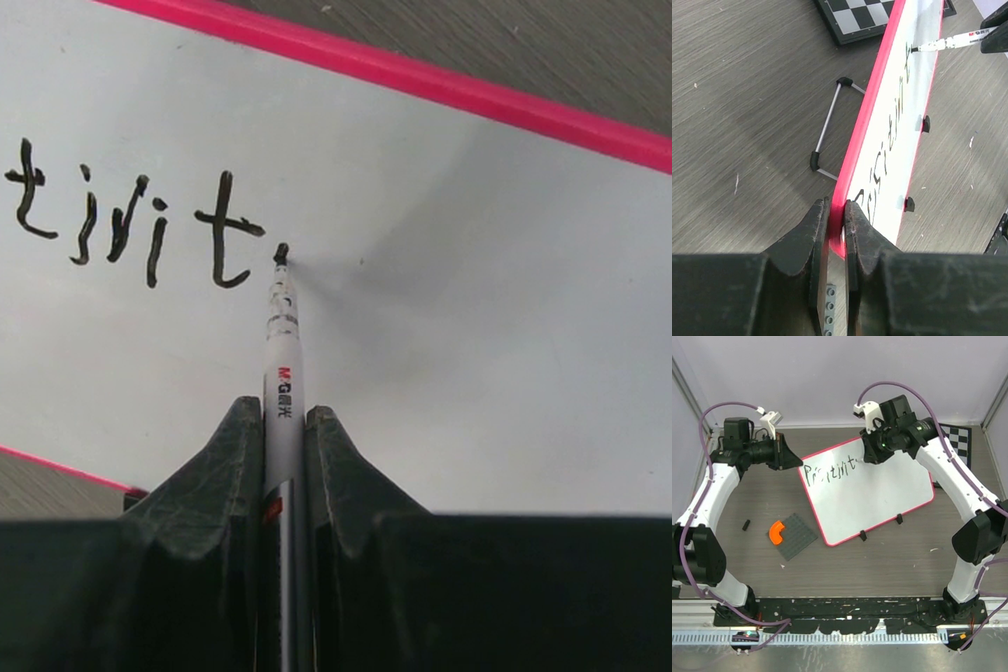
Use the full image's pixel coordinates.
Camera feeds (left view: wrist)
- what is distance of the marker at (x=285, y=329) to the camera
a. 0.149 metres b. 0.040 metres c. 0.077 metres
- a
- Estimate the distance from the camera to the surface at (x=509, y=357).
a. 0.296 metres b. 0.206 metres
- b
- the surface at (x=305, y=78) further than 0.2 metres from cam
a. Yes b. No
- b
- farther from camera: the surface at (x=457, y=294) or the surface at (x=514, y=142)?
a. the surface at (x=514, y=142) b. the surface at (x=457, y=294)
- b
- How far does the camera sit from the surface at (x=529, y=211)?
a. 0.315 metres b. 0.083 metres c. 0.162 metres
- c
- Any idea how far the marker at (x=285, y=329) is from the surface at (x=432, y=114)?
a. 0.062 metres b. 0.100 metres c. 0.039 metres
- a
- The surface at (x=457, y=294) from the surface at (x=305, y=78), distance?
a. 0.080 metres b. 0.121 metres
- a
